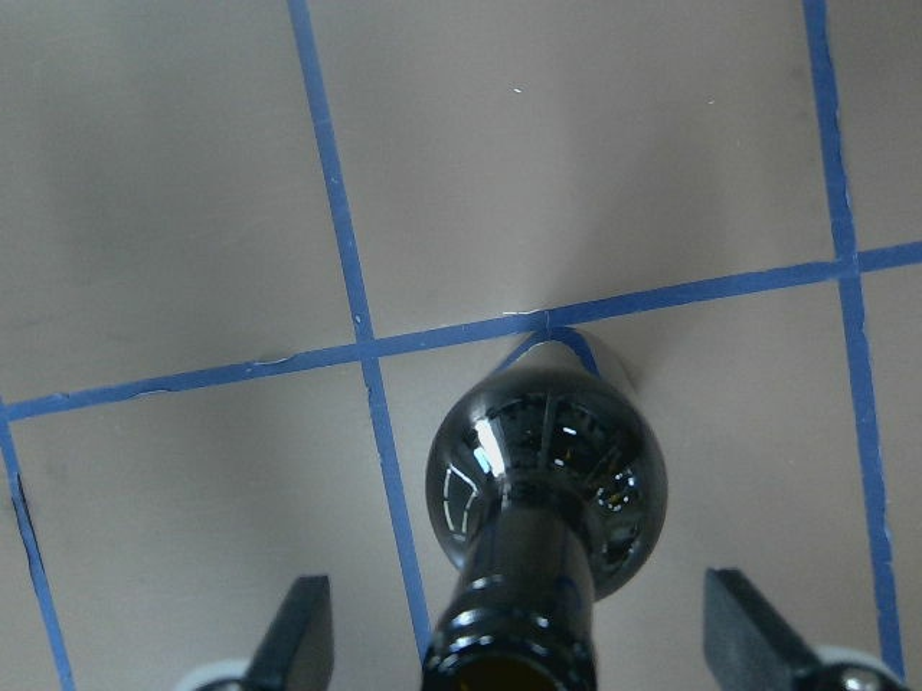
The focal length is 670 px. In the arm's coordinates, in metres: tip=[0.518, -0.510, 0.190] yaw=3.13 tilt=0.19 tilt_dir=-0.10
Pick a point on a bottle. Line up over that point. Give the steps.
Bottle: pixel (548, 475)
Going straight down, the gripper lands at: (558, 429)
Error right in the picture ≈ 0.008 m
Error up in the picture ≈ 0.025 m, after correcting for the viewing angle (in raw pixels, the point is below the landing spot)
Picture right, in the arm's axes = (cos(yaw), sin(yaw)) = (cos(3.13), sin(3.13)) = (-1.000, 0.012)
Picture up, in the arm's axes = (-sin(yaw), cos(yaw)) = (-0.012, -1.000)
Move = error right · picture right + error up · picture up = 0.008 · (-1.000, 0.012) + 0.025 · (-0.012, -1.000) = (-0.008, -0.025) m
Goal = tip + move = (0.518, -0.510) + (-0.008, -0.025) = (0.510, -0.535) m
Length of the move = √((-0.008)² + (-0.025)²) = 0.026 m
Lined up before the move (within 0.02 m)? 0.026 ≥ 0.02, so no
